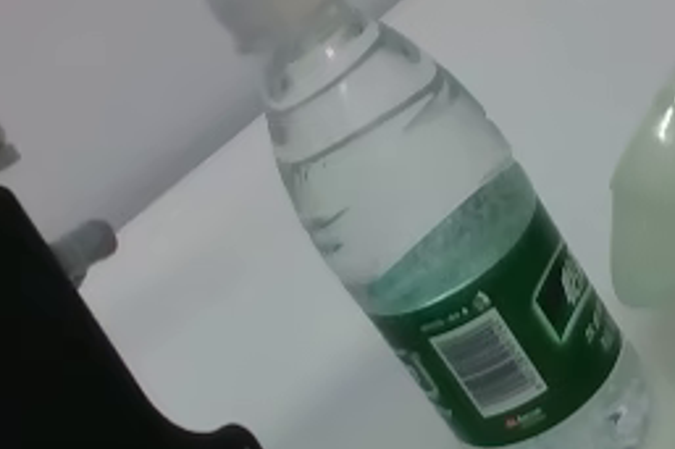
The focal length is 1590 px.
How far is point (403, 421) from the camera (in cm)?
55.6
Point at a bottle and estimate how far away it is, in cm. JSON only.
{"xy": [411, 192], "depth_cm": 41.5}
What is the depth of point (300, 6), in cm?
39.3
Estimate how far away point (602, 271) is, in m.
0.563
